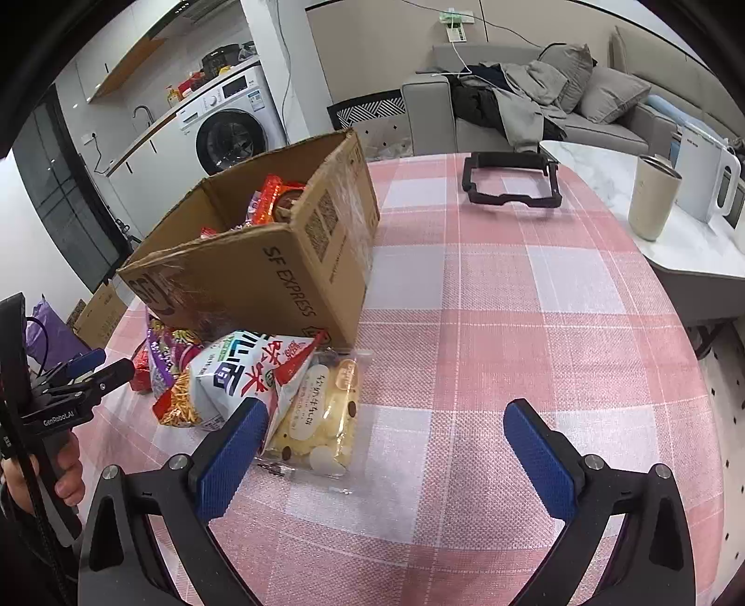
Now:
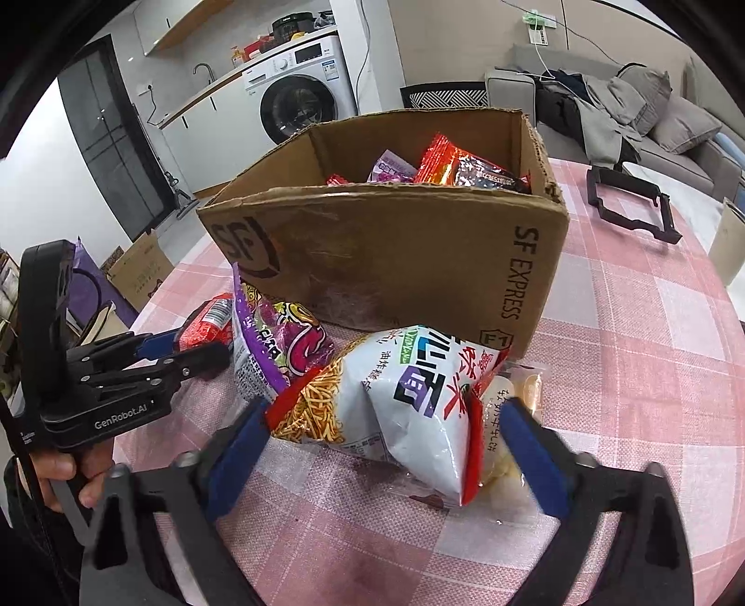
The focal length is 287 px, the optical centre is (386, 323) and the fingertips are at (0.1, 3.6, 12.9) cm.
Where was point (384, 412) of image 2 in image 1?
[213, 396]
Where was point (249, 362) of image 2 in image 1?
[156, 374]
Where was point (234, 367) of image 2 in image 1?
[151, 380]
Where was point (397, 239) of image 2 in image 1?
[216, 274]
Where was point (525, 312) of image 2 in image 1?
[317, 308]
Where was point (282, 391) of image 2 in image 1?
[166, 391]
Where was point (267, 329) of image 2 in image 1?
[167, 350]
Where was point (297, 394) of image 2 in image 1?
[170, 392]
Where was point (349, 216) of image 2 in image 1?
[187, 265]
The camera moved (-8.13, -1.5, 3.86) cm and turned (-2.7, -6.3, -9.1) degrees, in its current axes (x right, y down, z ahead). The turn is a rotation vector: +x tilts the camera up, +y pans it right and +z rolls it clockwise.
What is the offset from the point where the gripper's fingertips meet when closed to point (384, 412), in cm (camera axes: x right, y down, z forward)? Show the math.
Match in image 1: (213, 396)
Lens distortion: too large to triangulate
Estimated depth ~ 9.5 cm
Right of the camera = (x - centre x) * depth / focal length = (384 - 386) * 9.5 / 287 = -0.1 cm
Down from the camera = (y - centre y) * depth / focal length = (412 - 323) * 9.5 / 287 = 2.9 cm
From the fingertips = (right, down, depth) - fingertips = (-0.1, 2.9, 9.5) - (0.1, 3.6, 12.9) = (-0.2, -0.7, -3.4) cm
Would closing now pinch that exact spot? maybe
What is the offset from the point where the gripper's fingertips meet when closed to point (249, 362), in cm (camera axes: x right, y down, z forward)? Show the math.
Match in image 1: (156, 374)
Lens distortion: too large to triangulate
Estimated depth ~ 12.8 cm
Right of the camera ~ -6.7 cm
Down from the camera ~ 1.9 cm
From the fingertips = (right, down, depth) - fingertips = (-6.7, 1.9, 12.8) - (0.1, 3.6, 12.9) = (-6.8, -1.7, -0.1) cm
Would closing now pinch that exact spot? no
